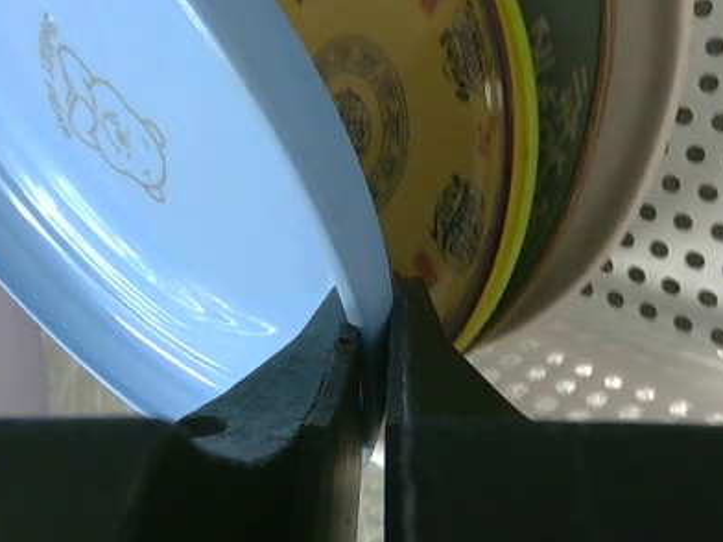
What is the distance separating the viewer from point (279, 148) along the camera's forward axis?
0.098m

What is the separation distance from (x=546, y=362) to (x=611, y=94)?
13.6 cm

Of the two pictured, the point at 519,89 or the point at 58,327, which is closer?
the point at 519,89

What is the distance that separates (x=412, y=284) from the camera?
13.5 centimetres

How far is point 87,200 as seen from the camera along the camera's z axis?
8.51 inches

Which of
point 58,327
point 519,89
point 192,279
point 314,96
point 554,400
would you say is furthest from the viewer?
point 554,400

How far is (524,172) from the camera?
0.514ft

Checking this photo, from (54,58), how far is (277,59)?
0.103m

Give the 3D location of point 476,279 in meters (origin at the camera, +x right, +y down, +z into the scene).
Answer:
(0.028, 0.002, 0.173)

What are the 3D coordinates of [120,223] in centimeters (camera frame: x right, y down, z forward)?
(-6.9, -1.4, 21.1)

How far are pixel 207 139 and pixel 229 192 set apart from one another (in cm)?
1.4

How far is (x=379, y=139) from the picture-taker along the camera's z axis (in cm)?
20.4

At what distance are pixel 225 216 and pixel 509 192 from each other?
0.215 feet

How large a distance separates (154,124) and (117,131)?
0.020 metres

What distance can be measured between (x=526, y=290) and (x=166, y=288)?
4.04 inches

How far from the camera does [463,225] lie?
18.1 centimetres

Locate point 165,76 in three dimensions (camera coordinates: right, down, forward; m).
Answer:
(-0.040, -0.040, 0.147)

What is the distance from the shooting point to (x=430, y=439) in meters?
0.034

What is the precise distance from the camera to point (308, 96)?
0.102 metres

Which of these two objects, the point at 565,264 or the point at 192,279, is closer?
the point at 565,264

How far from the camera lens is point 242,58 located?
9.3 centimetres

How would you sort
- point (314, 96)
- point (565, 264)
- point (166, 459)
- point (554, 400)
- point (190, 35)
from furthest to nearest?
point (554, 400) > point (565, 264) > point (190, 35) > point (314, 96) > point (166, 459)

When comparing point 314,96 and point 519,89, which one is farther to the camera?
point 519,89
